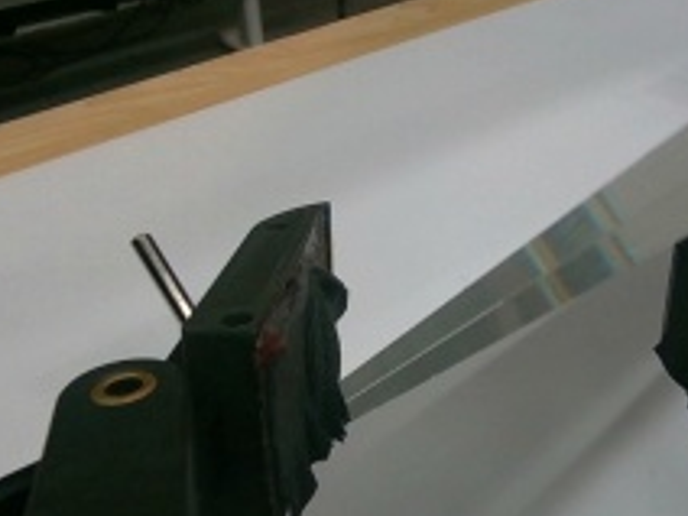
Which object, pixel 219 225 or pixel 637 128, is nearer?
pixel 219 225

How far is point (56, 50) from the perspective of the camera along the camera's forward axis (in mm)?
1967

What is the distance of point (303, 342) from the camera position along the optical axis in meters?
0.09

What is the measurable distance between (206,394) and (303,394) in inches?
0.59

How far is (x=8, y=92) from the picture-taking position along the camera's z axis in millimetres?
1786

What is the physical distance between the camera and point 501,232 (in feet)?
0.89

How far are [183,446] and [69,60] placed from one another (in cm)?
204.6

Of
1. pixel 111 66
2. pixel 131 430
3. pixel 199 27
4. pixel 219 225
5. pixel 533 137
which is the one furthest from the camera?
pixel 199 27

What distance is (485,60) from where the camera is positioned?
398mm

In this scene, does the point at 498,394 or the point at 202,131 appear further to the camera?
the point at 202,131

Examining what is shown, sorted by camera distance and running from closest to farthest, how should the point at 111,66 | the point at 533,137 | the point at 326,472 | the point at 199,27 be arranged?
the point at 326,472 < the point at 533,137 < the point at 111,66 < the point at 199,27

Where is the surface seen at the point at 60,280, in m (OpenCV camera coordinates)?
(-0.099, 0.008, 0.264)

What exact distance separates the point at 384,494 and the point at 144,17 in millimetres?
2179

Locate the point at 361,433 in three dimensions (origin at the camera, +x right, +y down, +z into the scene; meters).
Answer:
(0.006, 0.050, 0.204)

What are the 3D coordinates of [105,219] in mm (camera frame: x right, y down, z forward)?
(-92, -16, 292)

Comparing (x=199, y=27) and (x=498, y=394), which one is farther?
(x=199, y=27)

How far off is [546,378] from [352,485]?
6.9 centimetres

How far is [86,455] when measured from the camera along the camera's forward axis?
6.4 cm

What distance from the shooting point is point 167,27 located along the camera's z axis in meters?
2.08

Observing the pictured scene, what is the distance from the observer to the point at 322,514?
0.18m

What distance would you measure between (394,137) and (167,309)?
13.9cm

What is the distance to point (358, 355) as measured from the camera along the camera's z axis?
8.92 inches

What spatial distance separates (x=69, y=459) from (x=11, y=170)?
0.33 metres
